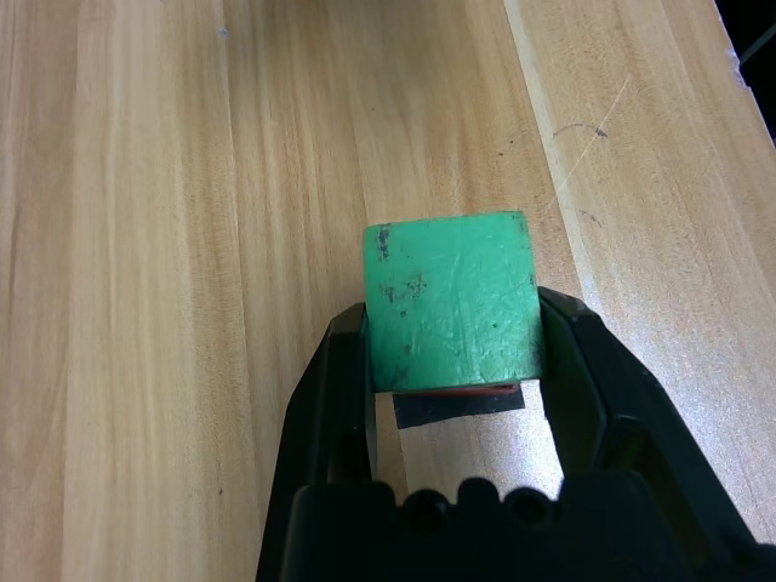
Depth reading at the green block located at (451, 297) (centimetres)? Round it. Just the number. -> 11
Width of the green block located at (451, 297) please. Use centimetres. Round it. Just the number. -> 4
